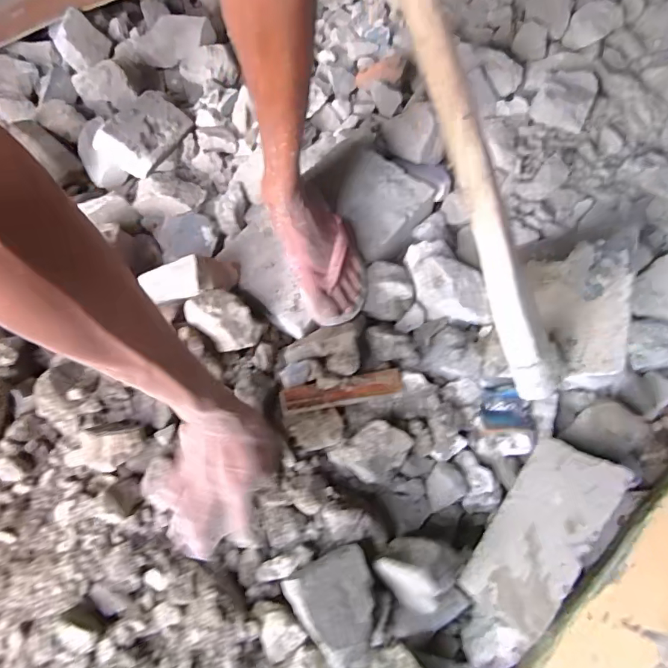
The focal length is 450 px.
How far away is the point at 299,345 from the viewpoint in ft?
2.08

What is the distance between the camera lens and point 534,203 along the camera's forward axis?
2.475 feet

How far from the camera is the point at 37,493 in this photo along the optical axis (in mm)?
583

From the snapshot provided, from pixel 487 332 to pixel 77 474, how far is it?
0.60 meters

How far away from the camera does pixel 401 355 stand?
2.137 feet

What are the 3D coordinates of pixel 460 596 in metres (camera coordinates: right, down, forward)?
(0.163, 0.338, 0.578)

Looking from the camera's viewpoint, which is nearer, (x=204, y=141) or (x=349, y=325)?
(x=349, y=325)

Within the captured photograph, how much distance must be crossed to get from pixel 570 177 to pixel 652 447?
446 mm

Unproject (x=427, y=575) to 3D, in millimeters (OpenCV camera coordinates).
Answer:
(98, 254, 470)

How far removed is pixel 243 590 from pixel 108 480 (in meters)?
0.21

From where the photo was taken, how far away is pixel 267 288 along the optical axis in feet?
2.28

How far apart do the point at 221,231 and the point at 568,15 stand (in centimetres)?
78.7

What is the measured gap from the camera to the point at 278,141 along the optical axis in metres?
0.55

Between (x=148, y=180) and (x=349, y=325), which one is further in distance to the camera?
(x=148, y=180)

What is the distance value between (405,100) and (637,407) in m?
0.67

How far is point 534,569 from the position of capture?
51.0cm

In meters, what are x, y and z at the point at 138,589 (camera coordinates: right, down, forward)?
(-0.225, 0.294, 0.515)

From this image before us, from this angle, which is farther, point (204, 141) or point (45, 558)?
point (204, 141)

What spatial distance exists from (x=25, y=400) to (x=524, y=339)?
66.2cm

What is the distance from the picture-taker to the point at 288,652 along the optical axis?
0.51 m

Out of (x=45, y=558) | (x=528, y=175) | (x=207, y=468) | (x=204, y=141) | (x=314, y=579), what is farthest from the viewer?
(x=204, y=141)

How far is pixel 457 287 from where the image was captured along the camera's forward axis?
655mm

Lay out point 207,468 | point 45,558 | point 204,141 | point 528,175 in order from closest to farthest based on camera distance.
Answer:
point 207,468 → point 45,558 → point 528,175 → point 204,141
